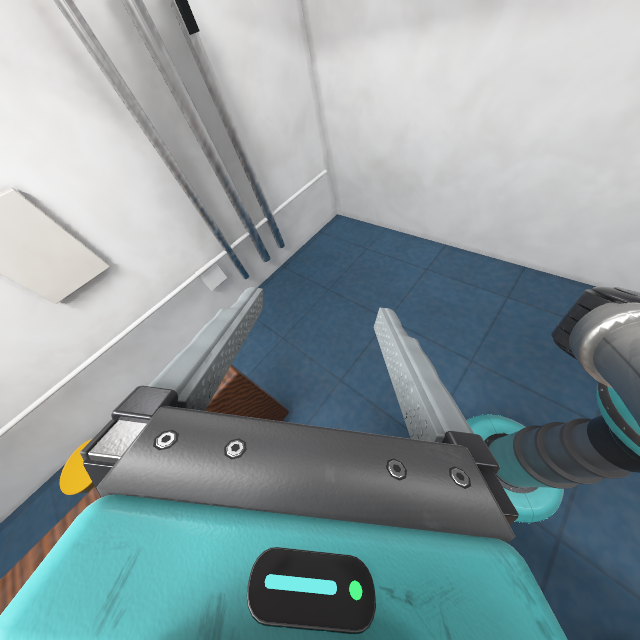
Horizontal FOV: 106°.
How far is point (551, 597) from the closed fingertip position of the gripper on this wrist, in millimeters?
1641

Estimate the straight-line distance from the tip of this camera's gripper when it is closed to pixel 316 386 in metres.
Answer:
1.546

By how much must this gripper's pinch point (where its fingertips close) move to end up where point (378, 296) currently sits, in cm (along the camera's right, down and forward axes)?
(48.3, -18.6, 179.1)

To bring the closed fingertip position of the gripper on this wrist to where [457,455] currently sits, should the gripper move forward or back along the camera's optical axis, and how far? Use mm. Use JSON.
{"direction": "back", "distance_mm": 108}

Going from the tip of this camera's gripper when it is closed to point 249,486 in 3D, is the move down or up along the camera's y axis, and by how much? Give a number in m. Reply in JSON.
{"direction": "down", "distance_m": 0.041}

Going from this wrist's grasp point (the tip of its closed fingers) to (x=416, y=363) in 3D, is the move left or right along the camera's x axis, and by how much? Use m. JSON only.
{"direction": "right", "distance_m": 0.045}

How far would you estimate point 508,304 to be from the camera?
65.90 inches

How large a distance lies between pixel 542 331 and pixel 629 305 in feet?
5.439

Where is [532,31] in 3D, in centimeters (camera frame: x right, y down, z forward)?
(95.8, -130.1, 106.8)

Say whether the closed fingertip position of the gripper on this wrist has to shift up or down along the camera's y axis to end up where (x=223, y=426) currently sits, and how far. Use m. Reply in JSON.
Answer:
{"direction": "down", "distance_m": 0.034}

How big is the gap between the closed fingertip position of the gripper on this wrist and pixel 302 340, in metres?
1.724

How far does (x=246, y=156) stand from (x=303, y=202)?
30.75 inches

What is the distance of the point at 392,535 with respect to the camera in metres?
0.043

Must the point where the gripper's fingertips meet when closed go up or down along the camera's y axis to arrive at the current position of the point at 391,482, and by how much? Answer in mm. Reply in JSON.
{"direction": "down", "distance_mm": 44}

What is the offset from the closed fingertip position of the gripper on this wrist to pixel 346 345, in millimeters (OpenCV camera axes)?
(198, 198, 1601)

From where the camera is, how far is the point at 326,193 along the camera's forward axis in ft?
8.119

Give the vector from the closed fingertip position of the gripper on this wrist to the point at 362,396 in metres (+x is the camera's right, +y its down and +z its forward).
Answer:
(0.276, 0.504, 1.369)

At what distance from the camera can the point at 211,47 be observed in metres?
1.317

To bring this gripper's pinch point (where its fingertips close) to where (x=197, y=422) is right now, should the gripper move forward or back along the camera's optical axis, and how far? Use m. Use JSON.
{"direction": "back", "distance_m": 0.111}

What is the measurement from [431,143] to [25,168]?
2.217 metres
